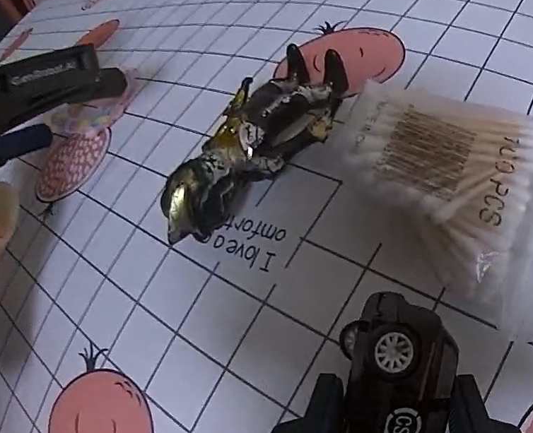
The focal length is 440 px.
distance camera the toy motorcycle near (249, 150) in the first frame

approx. 0.171 m

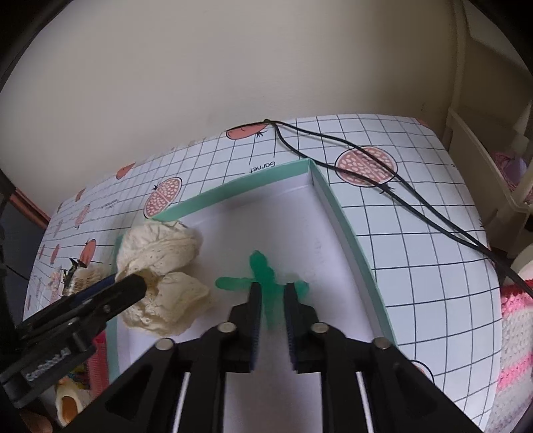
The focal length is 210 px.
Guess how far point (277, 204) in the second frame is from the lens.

approx. 0.186 m

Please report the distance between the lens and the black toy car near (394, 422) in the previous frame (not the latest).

approx. 0.093 m

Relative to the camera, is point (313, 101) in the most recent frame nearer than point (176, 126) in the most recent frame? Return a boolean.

true

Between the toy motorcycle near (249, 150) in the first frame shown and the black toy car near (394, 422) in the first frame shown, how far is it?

approx. 0.115 m

